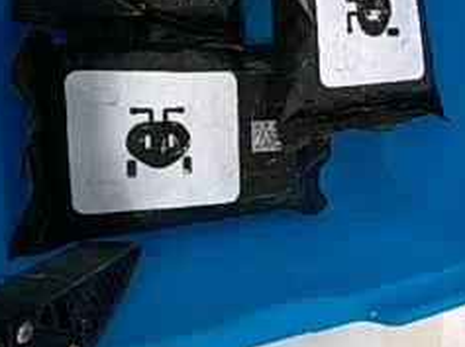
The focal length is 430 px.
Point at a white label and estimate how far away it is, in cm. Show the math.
Pixel: (152, 120)
Edge pixels: (70, 143), (238, 135)
Apparent size = √((238 − 70)² + (143 − 135)²) = 168 px
True size ≈ 6.5 cm
Depth = focal length × true size ÷ apparent size = 430 × 6.5 ÷ 168 = 16.6 cm
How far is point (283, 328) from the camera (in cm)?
15.9
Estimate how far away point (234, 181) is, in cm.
18.4
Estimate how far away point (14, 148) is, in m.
0.166
